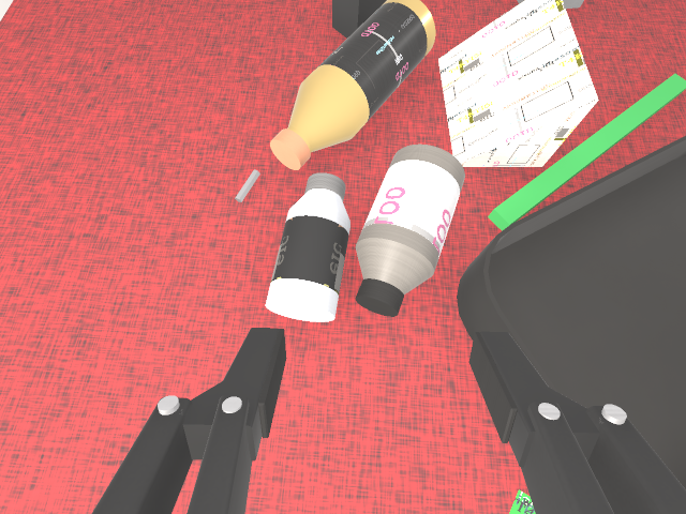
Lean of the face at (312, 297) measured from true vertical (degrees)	69°
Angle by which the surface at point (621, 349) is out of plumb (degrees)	90°
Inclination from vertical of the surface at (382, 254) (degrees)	50°
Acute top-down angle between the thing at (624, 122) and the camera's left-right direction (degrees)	37°
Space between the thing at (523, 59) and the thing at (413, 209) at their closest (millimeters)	37 mm
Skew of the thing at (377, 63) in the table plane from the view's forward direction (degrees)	32°
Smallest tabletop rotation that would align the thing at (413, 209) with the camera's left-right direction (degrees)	68°
